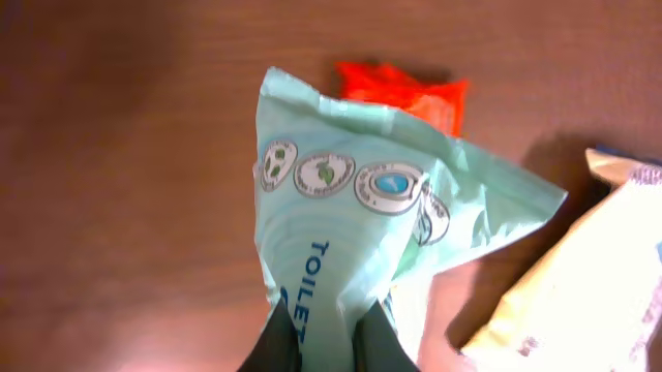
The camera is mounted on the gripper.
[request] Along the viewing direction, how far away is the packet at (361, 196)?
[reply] The packet at (361, 196) sits about 3.4in away.
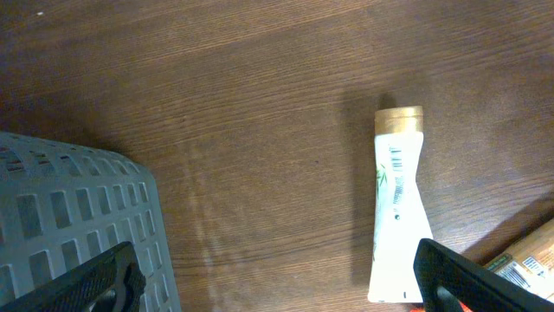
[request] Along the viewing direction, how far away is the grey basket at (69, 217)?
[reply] The grey basket at (69, 217) sits about 7.9in away.
